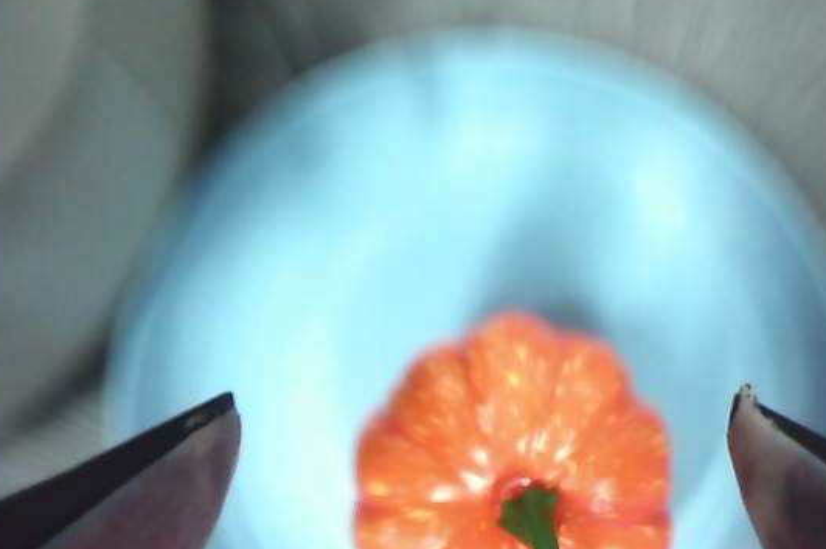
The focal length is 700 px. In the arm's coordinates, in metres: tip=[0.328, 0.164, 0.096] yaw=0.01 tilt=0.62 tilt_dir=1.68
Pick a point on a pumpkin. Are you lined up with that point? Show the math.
Pumpkin: at (511, 475)
Spot straight below the gripper: (492, 417)
Gap right in the picture ≈ 0.004 m
Gap up in the picture ≈ -0.012 m
Picture right, in the arm's axes = (cos(yaw), sin(yaw)) = (cos(0.01), sin(0.01)) = (1.000, 0.010)
Picture up, in the arm's axes = (-sin(yaw), cos(yaw)) = (-0.010, 1.000)
Move = gap right · picture right + gap up · picture up = 0.004 · (1.000, 0.010) + (-0.012) · (-0.010, 1.000) = (0.004, -0.012) m
Goal = tip + move = (0.328, 0.164) + (0.004, -0.012) = (0.332, 0.152) m
Distance to move = √(0.004² + (-0.012)²) = 0.013 m
Lined up (within 0.02 m)? 0.013 < 0.02, so yes
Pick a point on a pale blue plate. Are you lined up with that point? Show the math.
Pale blue plate: at (443, 186)
Spot straight below the gripper: (492, 417)
Gap right in the picture ≈ -0.019 m
Gap up in the picture ≈ 0.074 m
Picture right, in the arm's axes = (cos(yaw), sin(yaw)) = (cos(0.01), sin(0.01)) = (1.000, 0.010)
Picture up, in the arm's axes = (-sin(yaw), cos(yaw)) = (-0.010, 1.000)
Move = gap right · picture right + gap up · picture up = -0.019 · (1.000, 0.010) + 0.074 · (-0.010, 1.000) = (-0.020, 0.074) m
Goal = tip + move = (0.328, 0.164) + (-0.020, 0.074) = (0.308, 0.238) m
Distance to move = √((-0.020)² + 0.074²) = 0.077 m
Lined up (within 0.02 m)? 0.077 ≥ 0.02, so no
